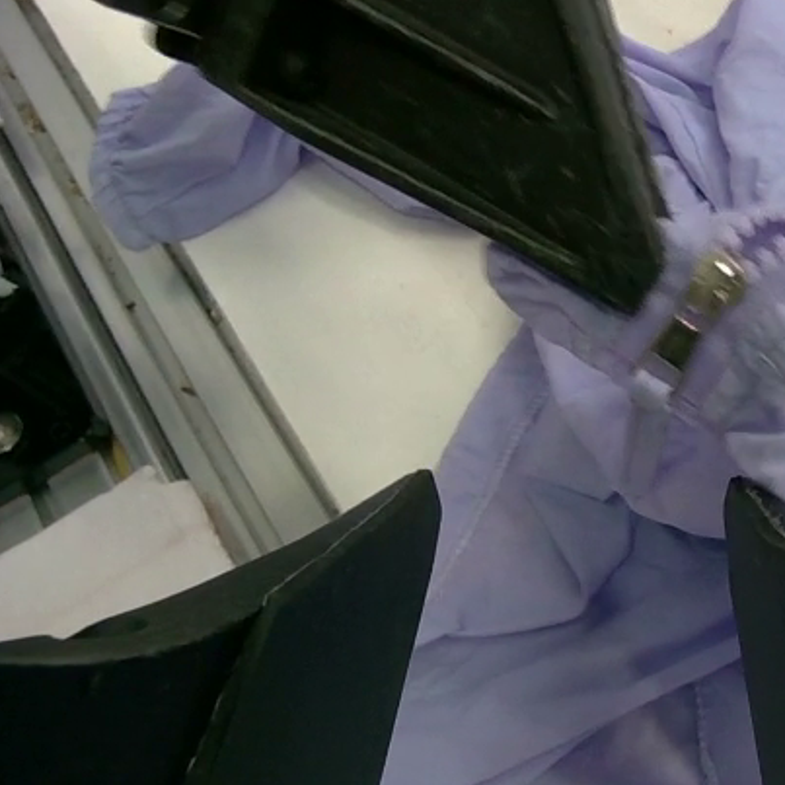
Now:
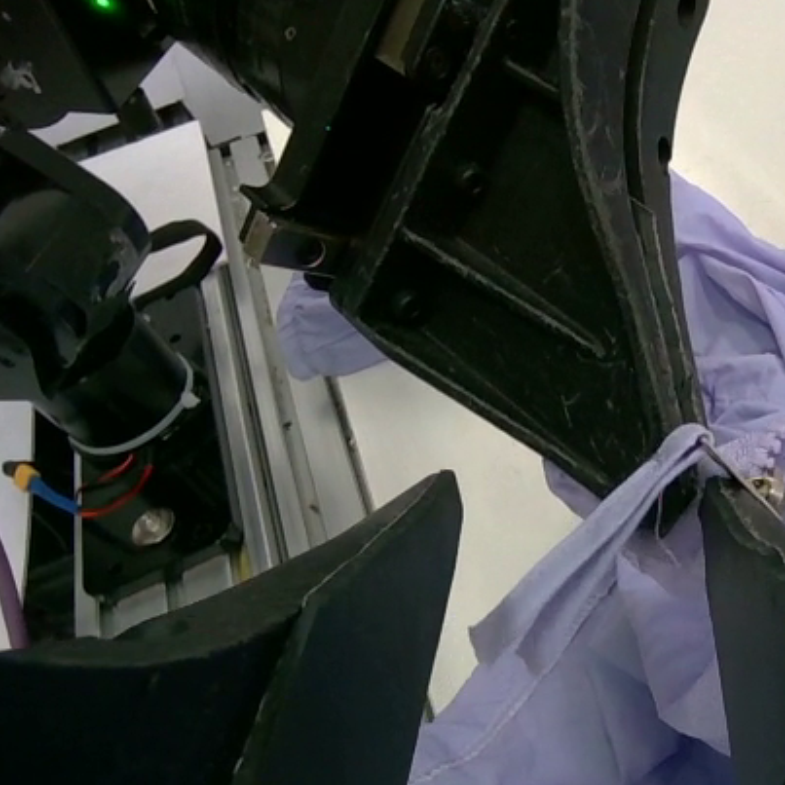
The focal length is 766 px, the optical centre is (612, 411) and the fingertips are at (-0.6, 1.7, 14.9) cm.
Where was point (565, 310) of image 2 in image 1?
[503, 64]
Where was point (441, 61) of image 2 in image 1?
out of view
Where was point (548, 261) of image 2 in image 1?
[475, 6]
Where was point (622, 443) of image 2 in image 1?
[586, 215]
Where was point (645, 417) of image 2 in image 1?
[611, 184]
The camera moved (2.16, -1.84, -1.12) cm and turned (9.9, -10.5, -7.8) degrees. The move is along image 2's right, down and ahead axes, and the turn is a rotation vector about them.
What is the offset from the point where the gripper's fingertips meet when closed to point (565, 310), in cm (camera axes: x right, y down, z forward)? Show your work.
Same point in image 1: (503, 64)
Lens distortion: small
Corrected for the turn = (503, 64) rotated by (-9.9, 10.5, 7.8) degrees = (683, 213)
Disparity in x = 683 - 565 = 118 px
Pixels from centre = 683 - 612 = 71 px
Depth = (focal length × move right - pixels from centre × move ahead) / disparity = (766 × 2.16 - 71 × (-1.12)) / 118 = (1654.56 - (-79.52)) / 118 = 1734.08 / 118 = 14.7 cm
Right of the camera = (x - centre x) × depth / focal length = (565 - 612) × 14.7 / 766 = -0.9 cm
Down from the camera = (y - centre y) × depth / focal length = (310 - 411) × 14.7 / 766 = -1.9 cm
Offset = (right, down, depth) - fingertips = (-0.9, -1.9, 14.7) - (-0.6, 1.7, 14.9) = (-0.3, -3.6, -0.2) cm
Between the fingers? no
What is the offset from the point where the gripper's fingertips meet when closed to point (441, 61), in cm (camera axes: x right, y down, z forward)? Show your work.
Same point in image 1: out of view, so can't triangulate
Depth ≈ 14.3 cm
Right of the camera = (x - centre x) × depth / focal length = (441 - 612) × 14.3 / 766 = -3.2 cm
Down from the camera = (y - centre y) × depth / focal length = (61 - 411) × 14.3 / 766 = -6.5 cm
Offset = (right, down, depth) - fingertips = (-3.2, -6.5, 14.3) - (-0.6, 1.7, 14.9) = (-2.6, -8.2, -0.6) cm
Between the fingers? no
